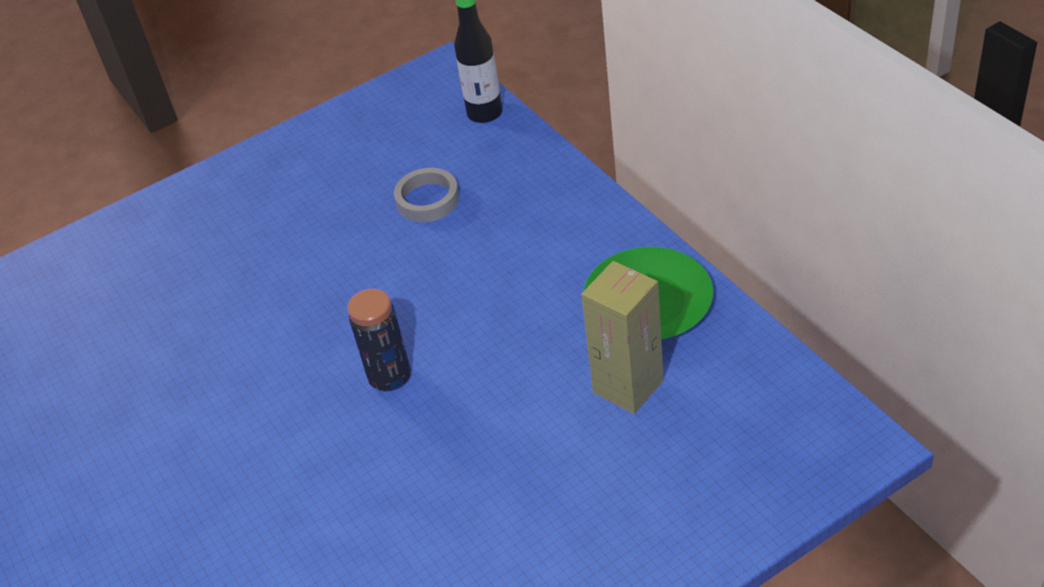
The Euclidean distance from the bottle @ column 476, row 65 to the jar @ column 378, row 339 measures 57 cm.
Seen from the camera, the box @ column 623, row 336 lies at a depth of 160 cm.
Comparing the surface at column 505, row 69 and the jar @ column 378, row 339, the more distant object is the surface at column 505, row 69.
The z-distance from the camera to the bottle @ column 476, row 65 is 207 cm.
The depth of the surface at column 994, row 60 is 284 cm.
